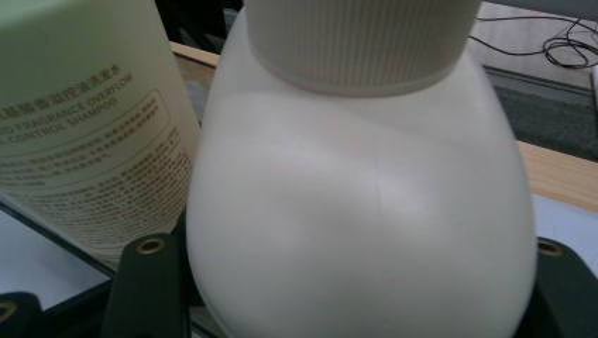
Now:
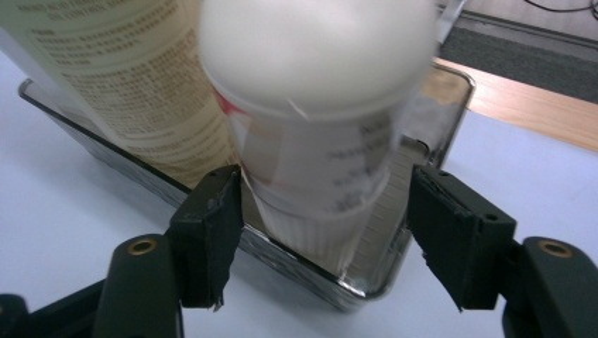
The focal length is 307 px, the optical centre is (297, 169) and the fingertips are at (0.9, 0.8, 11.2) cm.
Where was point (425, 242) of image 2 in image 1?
out of view
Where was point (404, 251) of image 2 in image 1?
out of view
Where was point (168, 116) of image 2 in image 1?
[145, 223]
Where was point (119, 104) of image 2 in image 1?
[83, 220]
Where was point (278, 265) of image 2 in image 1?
out of view
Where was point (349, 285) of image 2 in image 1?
out of view
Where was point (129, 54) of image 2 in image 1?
[95, 169]
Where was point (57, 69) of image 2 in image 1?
[4, 190]
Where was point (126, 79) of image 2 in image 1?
[92, 195]
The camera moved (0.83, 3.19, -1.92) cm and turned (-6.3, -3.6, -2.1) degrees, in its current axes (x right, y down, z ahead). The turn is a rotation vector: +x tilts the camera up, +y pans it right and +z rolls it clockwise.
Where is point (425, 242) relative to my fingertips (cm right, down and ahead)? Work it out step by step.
Same point in image 1: out of view, so can't triangulate
Depth by eye ≈ 9.1 cm
Right of the camera = (x - centre x) × depth / focal length = (425 - 297) × 9.1 / 307 = 3.8 cm
Down from the camera = (y - centre y) × depth / focal length = (242 - 169) × 9.1 / 307 = 2.2 cm
Offset = (right, down, depth) - fingertips = (3.8, 2.2, 9.1) - (0.9, 0.8, 11.2) = (2.9, 1.4, -2.1) cm
Between the fingers? maybe
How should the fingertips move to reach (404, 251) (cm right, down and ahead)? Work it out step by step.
Same point in image 1: out of view, so can't triangulate
Depth by eye ≈ 14.2 cm
Right of the camera = (x - centre x) × depth / focal length = (404 - 297) × 14.2 / 307 = 4.9 cm
Down from the camera = (y - centre y) × depth / focal length = (251 - 169) × 14.2 / 307 = 3.8 cm
Offset = (right, down, depth) - fingertips = (4.9, 3.8, 14.2) - (0.9, 0.8, 11.2) = (4.0, 3.0, 3.0) cm
Between the fingers? no
